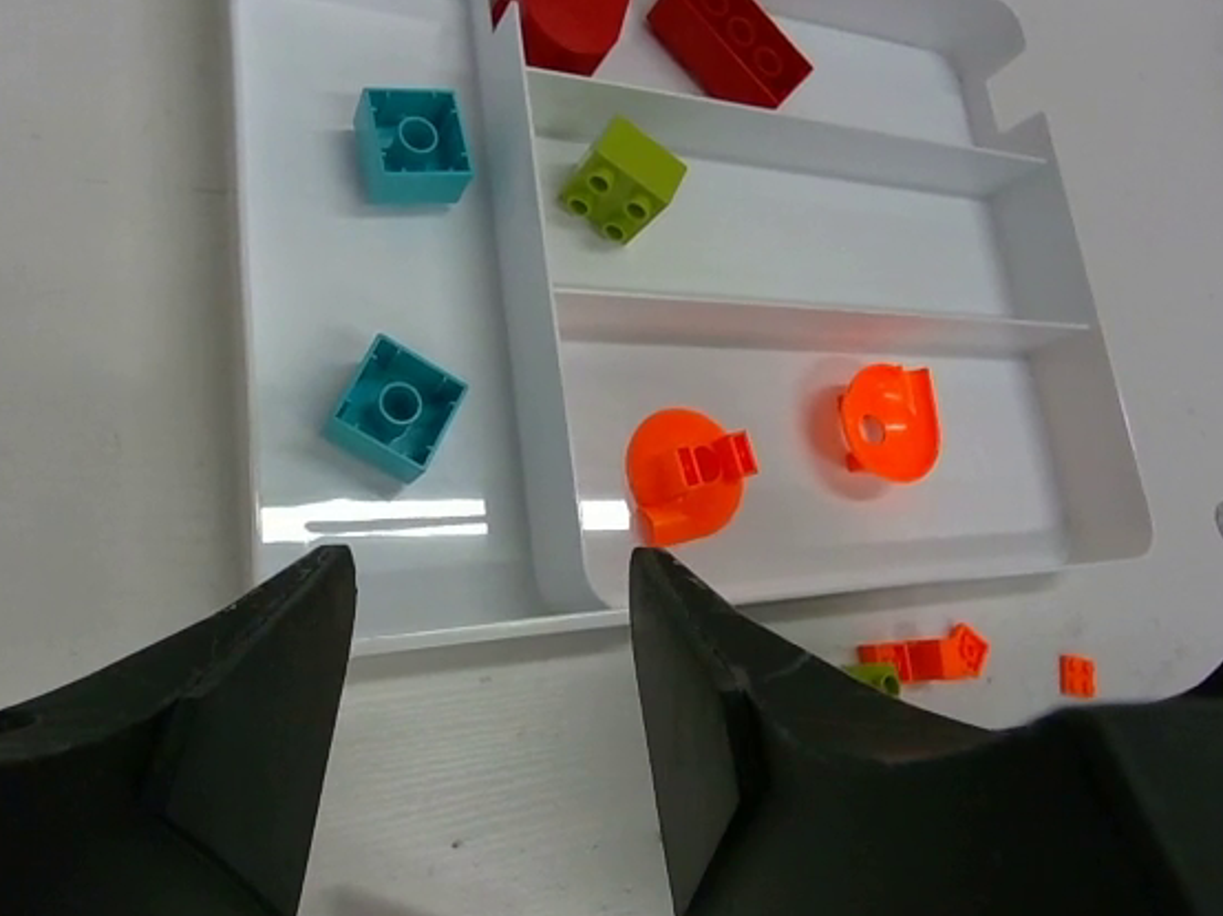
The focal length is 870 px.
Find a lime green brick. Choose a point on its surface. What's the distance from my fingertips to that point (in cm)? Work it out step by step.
Where the fingertips would meet: at (502, 565), depth ≈ 14.9 cm
Lime green brick: at (628, 177), depth ≈ 29.1 cm
Ahead = object depth - fingertip depth = 29.1 - 14.9 = 14.2 cm
Right of the fingertips ≈ 3.7 cm
Down from the fingertips ≈ -11.5 cm
Straight-line distance = √(ahead² + right² + down²) = √(14.2² + 3.7² + (-11.5)²) = 18.6 cm
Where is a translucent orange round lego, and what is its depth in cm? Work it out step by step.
Position in the image: (888, 402)
Edge pixels: (889, 365), (889, 480)
Size in pixels = 480 - 365 = 115 px
Real size ≈ 4.5 cm
Depth = focal length · real size / size in pixels = 870 · 4.5 / 115 = 34.0 cm
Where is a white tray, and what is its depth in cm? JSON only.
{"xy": [888, 228], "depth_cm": 38.1}
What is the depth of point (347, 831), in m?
0.24
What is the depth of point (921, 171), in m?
0.38
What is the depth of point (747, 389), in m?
0.33
